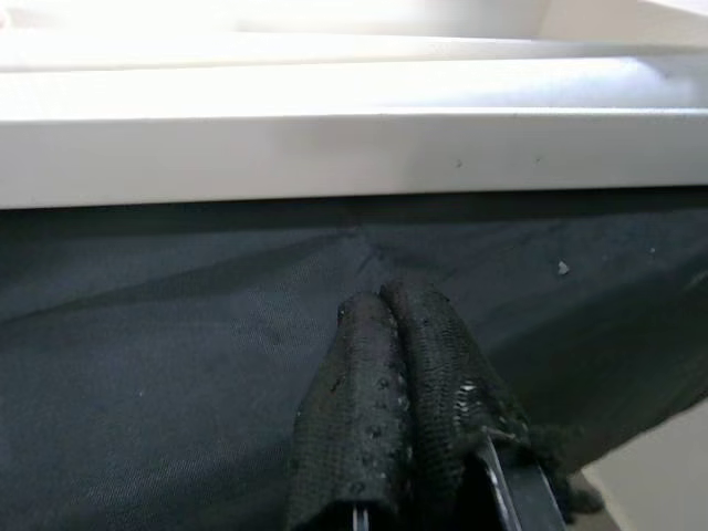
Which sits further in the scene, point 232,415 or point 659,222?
point 659,222

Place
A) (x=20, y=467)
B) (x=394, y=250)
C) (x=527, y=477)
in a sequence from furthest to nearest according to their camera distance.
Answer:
(x=394, y=250), (x=20, y=467), (x=527, y=477)

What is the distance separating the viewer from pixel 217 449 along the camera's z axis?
13.1cm

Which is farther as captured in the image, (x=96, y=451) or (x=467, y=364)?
(x=96, y=451)

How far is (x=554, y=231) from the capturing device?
0.202 meters

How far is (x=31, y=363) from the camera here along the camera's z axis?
5.57 inches

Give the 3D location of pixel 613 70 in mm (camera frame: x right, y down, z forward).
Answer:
(107, -81, 188)

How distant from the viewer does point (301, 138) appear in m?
0.154

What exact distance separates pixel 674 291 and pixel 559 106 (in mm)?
99

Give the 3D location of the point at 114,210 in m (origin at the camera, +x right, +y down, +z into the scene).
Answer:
(-0.097, -0.021, 0.179)

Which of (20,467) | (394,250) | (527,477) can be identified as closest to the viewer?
(527,477)

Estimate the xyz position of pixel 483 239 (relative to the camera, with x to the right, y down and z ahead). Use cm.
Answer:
(5.4, -1.1, 19.5)

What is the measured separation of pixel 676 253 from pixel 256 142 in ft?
0.624

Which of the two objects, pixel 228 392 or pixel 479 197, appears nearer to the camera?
pixel 228 392

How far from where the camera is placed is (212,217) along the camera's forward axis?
0.182 meters

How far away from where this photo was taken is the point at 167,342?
0.494 feet

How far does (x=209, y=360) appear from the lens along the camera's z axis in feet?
0.488

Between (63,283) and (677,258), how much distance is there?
0.253 m

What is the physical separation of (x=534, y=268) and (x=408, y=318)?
0.130 metres

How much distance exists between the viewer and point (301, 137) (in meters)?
0.154

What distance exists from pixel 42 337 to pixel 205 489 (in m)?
0.075

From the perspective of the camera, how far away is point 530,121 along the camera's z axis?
167mm

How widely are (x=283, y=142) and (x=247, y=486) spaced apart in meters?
0.108
